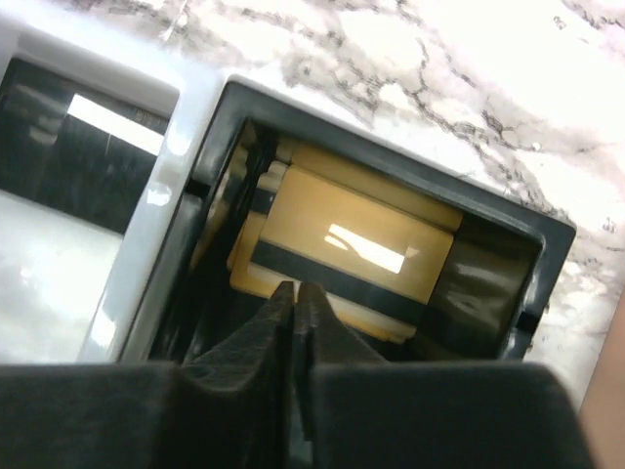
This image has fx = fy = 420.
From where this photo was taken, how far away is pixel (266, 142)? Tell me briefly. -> Somewhere near 5.5 inches.
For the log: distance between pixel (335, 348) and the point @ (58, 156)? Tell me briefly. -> It comes to 6.6 inches.
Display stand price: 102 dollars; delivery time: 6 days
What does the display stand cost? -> 102 dollars
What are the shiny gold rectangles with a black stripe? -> They look like plastic cards with a magnetic stripe.
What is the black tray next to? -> The grey tray
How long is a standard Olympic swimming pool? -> A standard Olympic swimming pool is 50 metres long.
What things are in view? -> Gold cards, black tray, grey tray, marble-patterned surface, dark gripper
